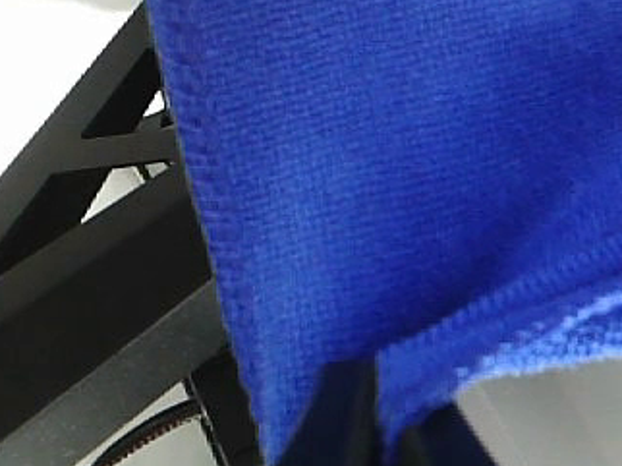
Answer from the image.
Question: What's nearer the camera in this picture, point [126, 161] or point [321, 385]? Tell me briefly.
Answer: I'd say point [321, 385].

Question: What's nearer the camera in this picture, point [26, 233] or point [412, 410]? Tell me briefly.
Answer: I'd say point [412, 410].

Question: What's nearer the camera in this picture, point [136, 285] or point [271, 304]? Tell me briefly.
Answer: I'd say point [271, 304].

Question: Could you estimate how far point [145, 182] is from the camera? No need to be exact. Tell me briefly.
Answer: Depth: 301 mm.

